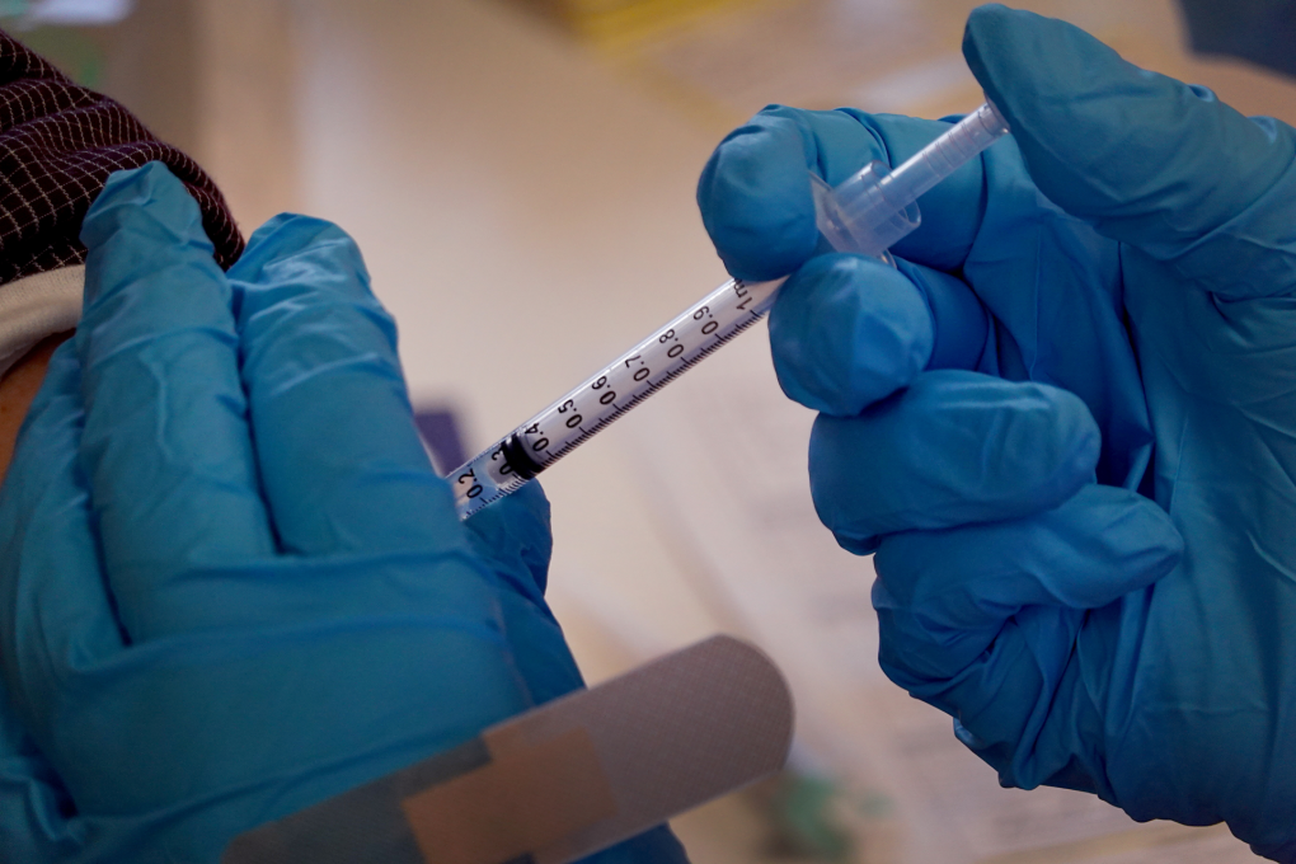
- breadth of the syringe @ (719, 317) (centimeters): 0.7
- camera-to-syringe @ (719, 317) distance (centimeters): 17.1
